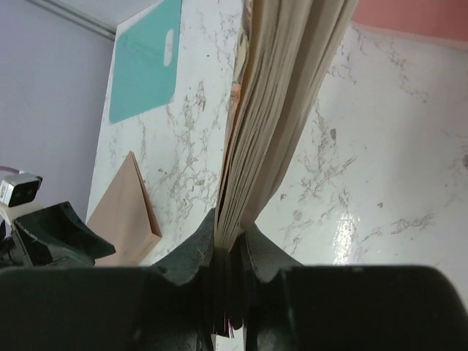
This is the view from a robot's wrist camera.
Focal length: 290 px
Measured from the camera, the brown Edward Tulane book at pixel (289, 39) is 0.080m away.
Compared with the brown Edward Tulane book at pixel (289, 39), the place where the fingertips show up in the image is lower.
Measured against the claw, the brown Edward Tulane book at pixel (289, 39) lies right.
